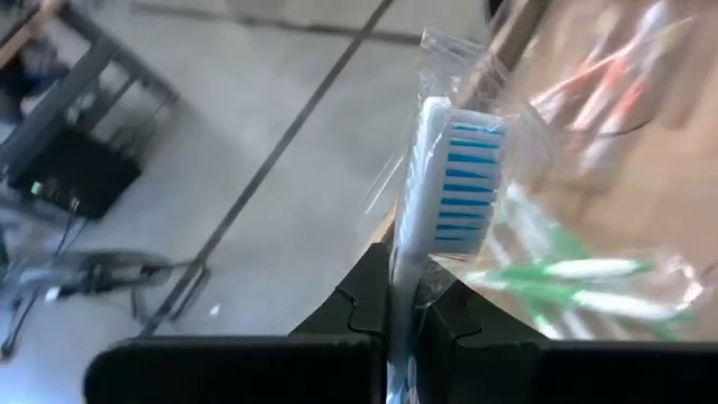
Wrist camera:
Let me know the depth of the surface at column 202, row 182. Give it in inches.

84.2

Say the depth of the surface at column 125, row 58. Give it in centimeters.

255.5

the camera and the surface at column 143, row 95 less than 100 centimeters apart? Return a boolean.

False

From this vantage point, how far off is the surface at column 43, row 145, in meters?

2.106

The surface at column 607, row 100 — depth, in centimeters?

36.2

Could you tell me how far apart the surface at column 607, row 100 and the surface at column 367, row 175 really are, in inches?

50.3

